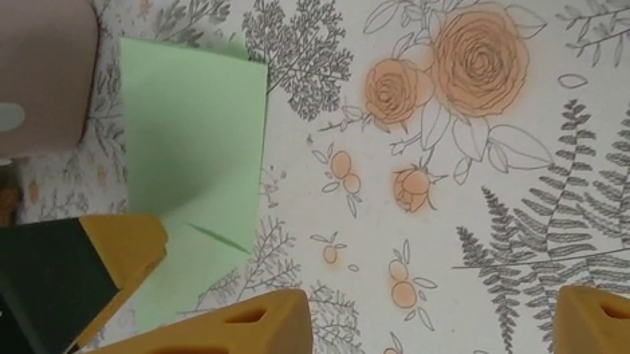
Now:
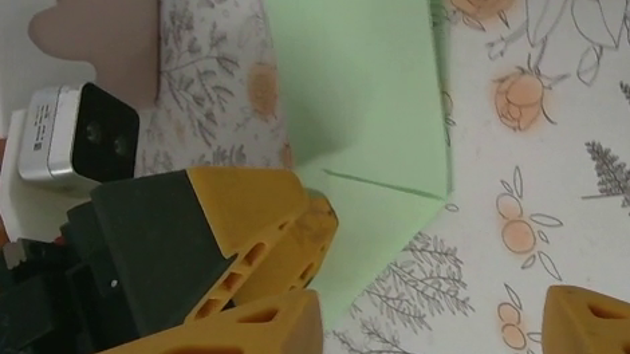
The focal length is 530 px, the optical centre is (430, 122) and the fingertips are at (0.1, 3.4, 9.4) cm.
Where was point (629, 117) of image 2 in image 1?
[486, 211]
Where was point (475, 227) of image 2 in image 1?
[370, 285]
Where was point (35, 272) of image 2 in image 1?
out of view
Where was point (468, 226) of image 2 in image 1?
[365, 284]
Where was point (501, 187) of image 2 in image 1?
[394, 254]
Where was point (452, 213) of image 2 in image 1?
[353, 273]
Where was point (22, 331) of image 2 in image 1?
out of view
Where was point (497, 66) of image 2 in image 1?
[397, 161]
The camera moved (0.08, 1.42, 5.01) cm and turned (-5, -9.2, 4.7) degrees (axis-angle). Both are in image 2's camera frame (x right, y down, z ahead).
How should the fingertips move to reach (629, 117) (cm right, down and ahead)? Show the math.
In image 1: (486, 211)
Lens distortion: small
Without the rotation = (486, 211) rotated by (5, 9.2, -4.7) degrees = (579, 157)
Disparity in x = 579 − 629 = -50 px
Pixels from centre = 579 − 430 = 149 px
Depth = (focal length × move right − pixels from centre × move ahead) / disparity = (530 × 0.08 − 149 × 5.01) / (-50) = (42.4 − 746.49) / (-50) = -704.09 / (-50) = 14.1 cm
Right of the camera = (x − centre x) × depth / focal length = (629 − 430) × 14.1 / 530 = 5.3 cm
Down from the camera = (y − centre y) × depth / focal length = (117 − 122) × 14.1 / 530 = -0.1 cm
From the fingertips = (right, down, depth) − fingertips = (5.3, -0.1, 14.1) − (0.1, 3.4, 9.4) = (5.2, -3.5, 4.7) cm
Would the fingertips close on that exact spot? no
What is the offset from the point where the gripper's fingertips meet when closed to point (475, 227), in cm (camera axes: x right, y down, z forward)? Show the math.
In image 1: (370, 285)
Lens distortion: small
Without the rotation = (370, 285) rotated by (5, 9.2, -4.7) degrees = (467, 236)
Disparity in y = 236 − 227 = 9 px, too small to triangulate
Depth by eye ≈ 18.2 cm
Right of the camera = (x − centre x) × depth / focal length = (475 − 430) × 18.2 / 530 = 1.5 cm
Down from the camera = (y − centre y) × depth / focal length = (227 − 122) × 18.2 / 530 = 3.6 cm
From the fingertips = (right, down, depth) − fingertips = (1.5, 3.6, 18.2) − (0.1, 3.4, 9.4) = (1.4, 0.2, 8.8) cm
Would the fingertips close on that exact spot? no
